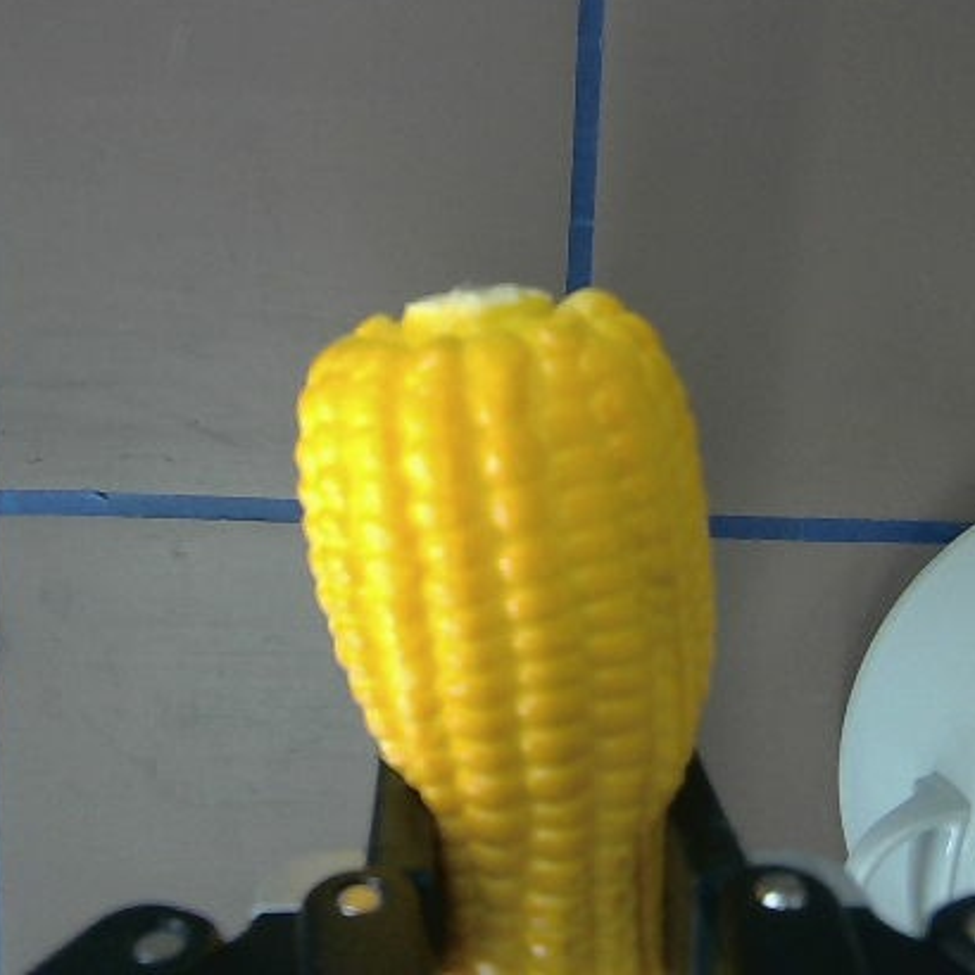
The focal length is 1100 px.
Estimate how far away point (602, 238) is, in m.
0.43
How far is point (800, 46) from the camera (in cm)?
42.5
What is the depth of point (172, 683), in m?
0.46
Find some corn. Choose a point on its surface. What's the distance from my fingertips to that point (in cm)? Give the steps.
Where the fingertips would meet: at (533, 803), depth ≈ 16.0 cm
Corn: at (502, 498), depth ≈ 12.5 cm
Forward = object depth − fingertip depth = 12.5 − 16.0 = -3.5 cm
Right of the fingertips ≈ -0.6 cm
Down from the fingertips ≈ -4.8 cm
Total distance = √(forward² + right² + down²) = √((-3.5)² + (-0.6)² + (-4.8)²) = 6.0 cm
